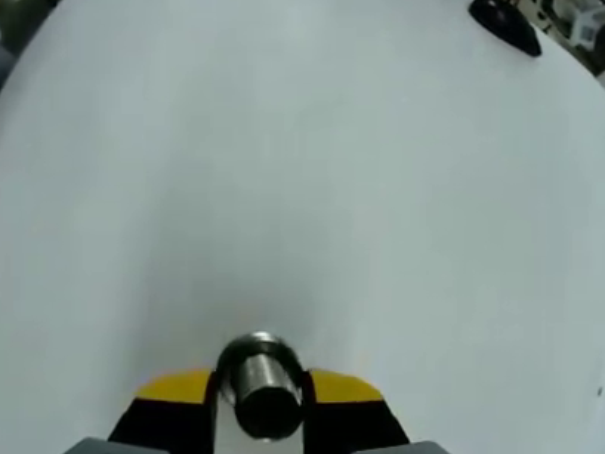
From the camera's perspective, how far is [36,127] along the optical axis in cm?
13.9

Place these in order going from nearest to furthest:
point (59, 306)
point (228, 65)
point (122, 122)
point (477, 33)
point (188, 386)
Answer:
point (188, 386) < point (59, 306) < point (122, 122) < point (228, 65) < point (477, 33)

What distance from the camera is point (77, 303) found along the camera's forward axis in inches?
4.83

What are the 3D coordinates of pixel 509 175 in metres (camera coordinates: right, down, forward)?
(0.155, -0.038, 0.193)

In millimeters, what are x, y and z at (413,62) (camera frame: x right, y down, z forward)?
(87, -120, 201)

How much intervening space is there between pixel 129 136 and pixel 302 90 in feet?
0.338

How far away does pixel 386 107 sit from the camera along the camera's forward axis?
0.183 metres

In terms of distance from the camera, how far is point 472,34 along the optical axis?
235 mm

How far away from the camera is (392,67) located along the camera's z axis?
0.195 metres

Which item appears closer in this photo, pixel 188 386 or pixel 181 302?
pixel 188 386

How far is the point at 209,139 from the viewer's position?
0.156 meters

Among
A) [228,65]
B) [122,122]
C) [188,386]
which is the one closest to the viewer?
[188,386]

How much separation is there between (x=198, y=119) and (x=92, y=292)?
10.8cm

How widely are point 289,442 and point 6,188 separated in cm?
21.7

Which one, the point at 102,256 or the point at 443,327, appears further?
the point at 443,327

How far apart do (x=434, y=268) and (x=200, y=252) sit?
123mm

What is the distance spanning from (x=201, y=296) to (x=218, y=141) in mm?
80

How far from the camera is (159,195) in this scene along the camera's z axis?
14.4 cm

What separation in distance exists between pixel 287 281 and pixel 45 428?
0.160 m

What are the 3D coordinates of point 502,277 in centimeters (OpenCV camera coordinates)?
(13.0, 3.0, 17.1)

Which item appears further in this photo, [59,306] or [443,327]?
[443,327]

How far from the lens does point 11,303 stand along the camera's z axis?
113mm

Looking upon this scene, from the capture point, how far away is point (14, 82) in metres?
0.142
